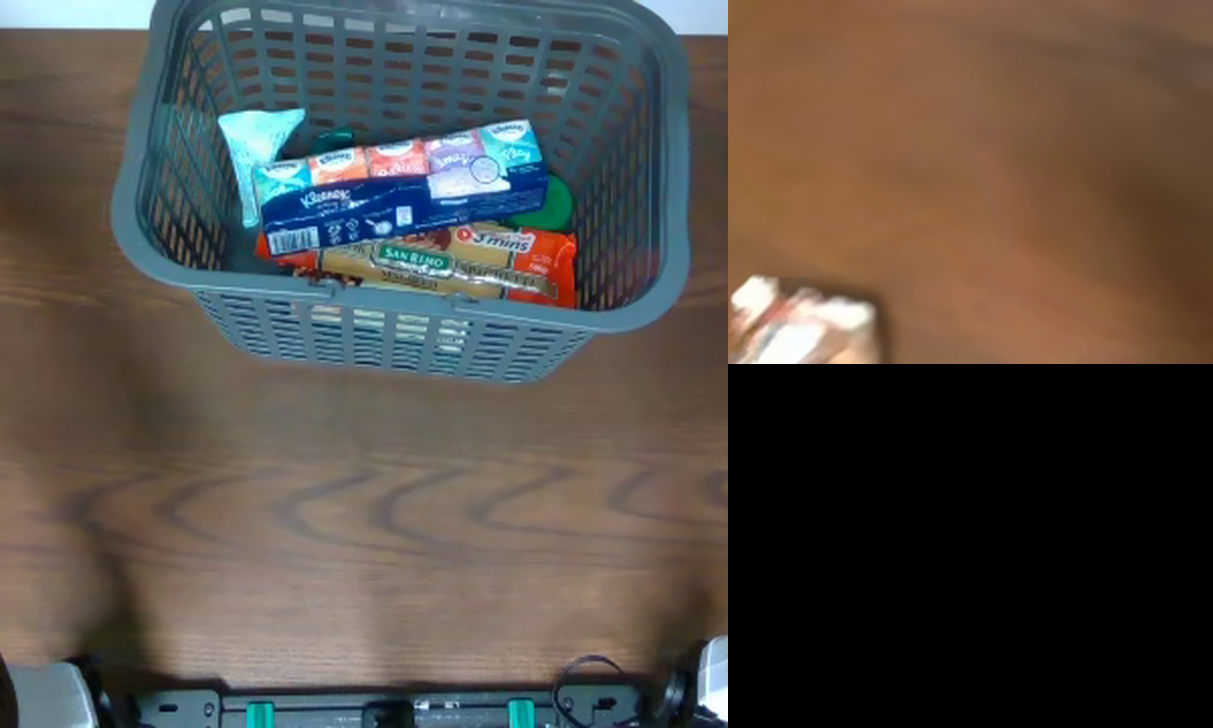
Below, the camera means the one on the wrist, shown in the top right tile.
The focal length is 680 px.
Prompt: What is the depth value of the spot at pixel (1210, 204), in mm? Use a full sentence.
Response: The spot at pixel (1210, 204) appears at a camera distance of 501mm.

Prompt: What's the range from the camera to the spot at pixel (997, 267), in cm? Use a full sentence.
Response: In this image, the depth of the spot at pixel (997, 267) is roughly 48.7cm.

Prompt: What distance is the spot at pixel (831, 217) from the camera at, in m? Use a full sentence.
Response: The z-distance from the camera to the spot at pixel (831, 217) is 0.508m.

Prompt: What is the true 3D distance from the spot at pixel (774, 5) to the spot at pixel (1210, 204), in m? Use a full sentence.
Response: The spot at pixel (1210, 204) lies at a distance from the spot at pixel (774, 5) of about 0.385m.

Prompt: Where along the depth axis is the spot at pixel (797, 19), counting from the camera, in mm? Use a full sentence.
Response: The range from the camera to the spot at pixel (797, 19) is 586mm.

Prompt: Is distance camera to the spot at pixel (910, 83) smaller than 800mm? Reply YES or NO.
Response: YES

